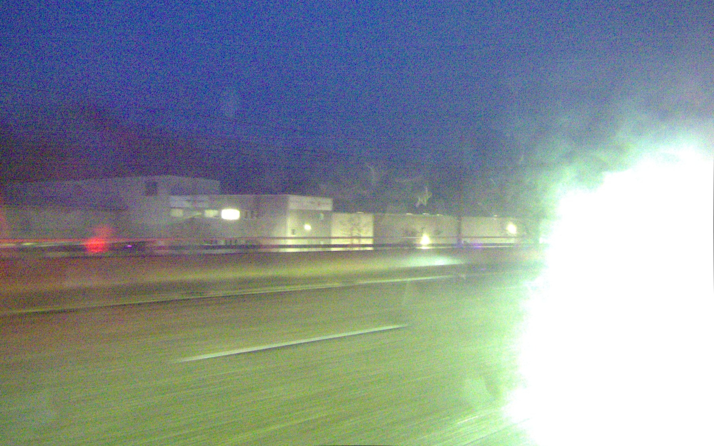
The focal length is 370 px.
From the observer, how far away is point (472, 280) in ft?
32.1

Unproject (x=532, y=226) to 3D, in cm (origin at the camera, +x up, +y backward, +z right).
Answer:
(-6, -4815, 2272)

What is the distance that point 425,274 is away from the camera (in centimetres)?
1024

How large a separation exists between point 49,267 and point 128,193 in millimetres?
65501

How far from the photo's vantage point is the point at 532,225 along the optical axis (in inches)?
1901

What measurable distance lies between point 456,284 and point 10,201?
64.0 meters

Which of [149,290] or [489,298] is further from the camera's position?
[489,298]

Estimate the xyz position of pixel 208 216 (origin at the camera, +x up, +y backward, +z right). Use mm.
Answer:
(1248, -51812, -21456)

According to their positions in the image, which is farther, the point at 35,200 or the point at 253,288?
the point at 35,200

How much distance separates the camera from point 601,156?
75.8ft

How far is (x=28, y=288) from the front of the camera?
5.92m

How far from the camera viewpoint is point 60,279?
619 cm

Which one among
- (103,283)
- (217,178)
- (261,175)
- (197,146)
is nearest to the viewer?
(103,283)

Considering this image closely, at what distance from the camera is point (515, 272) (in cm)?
1199

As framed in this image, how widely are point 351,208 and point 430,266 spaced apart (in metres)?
38.2

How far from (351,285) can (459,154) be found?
2824cm

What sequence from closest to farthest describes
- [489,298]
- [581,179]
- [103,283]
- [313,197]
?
[103,283] → [489,298] → [581,179] → [313,197]

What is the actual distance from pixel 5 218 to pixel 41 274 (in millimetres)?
59692

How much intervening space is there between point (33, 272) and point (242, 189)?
144 feet

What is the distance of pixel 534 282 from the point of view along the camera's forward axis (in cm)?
955

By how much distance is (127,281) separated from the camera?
21.9 feet

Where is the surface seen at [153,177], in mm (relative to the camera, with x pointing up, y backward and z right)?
(7430, -58366, -32868)
